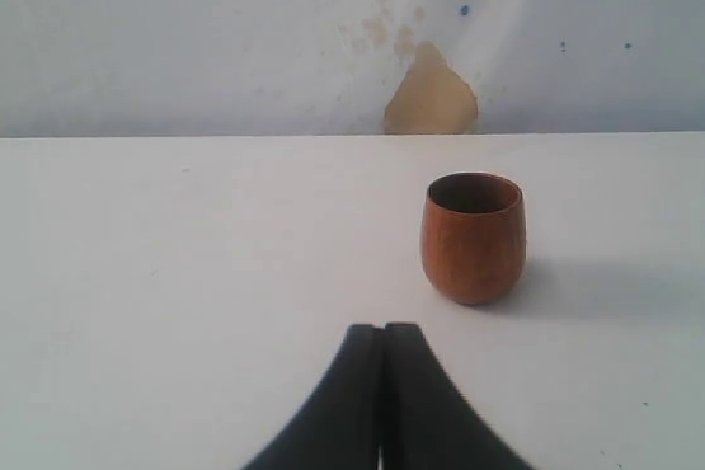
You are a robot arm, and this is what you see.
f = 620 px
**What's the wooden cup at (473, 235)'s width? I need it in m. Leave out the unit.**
0.071

